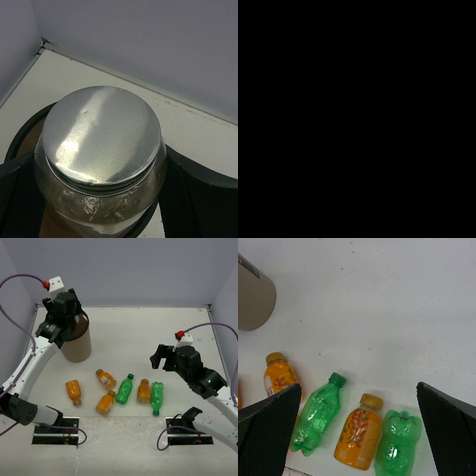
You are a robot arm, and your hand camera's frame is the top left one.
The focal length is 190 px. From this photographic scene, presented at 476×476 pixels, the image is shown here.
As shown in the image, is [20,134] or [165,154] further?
[20,134]

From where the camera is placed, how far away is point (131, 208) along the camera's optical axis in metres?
0.09

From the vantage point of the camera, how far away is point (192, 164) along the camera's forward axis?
9.6 cm

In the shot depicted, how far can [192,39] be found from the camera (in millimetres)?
448

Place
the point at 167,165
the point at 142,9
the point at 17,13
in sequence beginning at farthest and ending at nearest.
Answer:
the point at 17,13 → the point at 142,9 → the point at 167,165

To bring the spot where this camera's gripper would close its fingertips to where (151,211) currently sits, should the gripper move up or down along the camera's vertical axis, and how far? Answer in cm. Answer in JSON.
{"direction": "down", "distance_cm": 8.4}

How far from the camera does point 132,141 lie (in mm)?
89

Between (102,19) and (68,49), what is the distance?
0.18 metres

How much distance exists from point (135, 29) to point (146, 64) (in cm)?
11.0

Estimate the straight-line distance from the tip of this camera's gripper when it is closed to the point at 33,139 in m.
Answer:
0.15

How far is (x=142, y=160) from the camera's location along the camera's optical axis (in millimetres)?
84

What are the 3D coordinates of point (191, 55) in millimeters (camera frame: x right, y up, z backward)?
(180, 158, -484)

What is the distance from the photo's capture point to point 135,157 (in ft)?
0.28

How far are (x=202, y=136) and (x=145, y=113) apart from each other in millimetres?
514

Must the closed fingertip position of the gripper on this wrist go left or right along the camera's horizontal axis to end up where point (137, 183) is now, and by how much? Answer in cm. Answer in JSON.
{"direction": "right", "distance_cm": 2.1}

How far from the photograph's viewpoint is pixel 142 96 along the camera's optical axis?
0.59m

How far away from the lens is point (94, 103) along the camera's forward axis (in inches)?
3.99

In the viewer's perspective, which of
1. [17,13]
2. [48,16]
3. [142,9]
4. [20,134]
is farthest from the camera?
[48,16]

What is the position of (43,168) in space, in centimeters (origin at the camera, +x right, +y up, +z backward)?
(-3.9, -2.6, -9.8)

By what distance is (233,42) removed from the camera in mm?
420

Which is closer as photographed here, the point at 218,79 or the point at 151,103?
the point at 218,79

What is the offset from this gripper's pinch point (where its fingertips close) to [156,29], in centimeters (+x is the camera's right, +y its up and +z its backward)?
(10.2, 23.7, -31.3)

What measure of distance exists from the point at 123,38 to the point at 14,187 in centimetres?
49.9

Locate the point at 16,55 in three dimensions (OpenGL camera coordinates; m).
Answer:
(-0.298, 0.183, -0.547)

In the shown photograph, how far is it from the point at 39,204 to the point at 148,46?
1.569ft

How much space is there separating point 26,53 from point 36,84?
11.9 cm

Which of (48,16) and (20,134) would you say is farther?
(48,16)
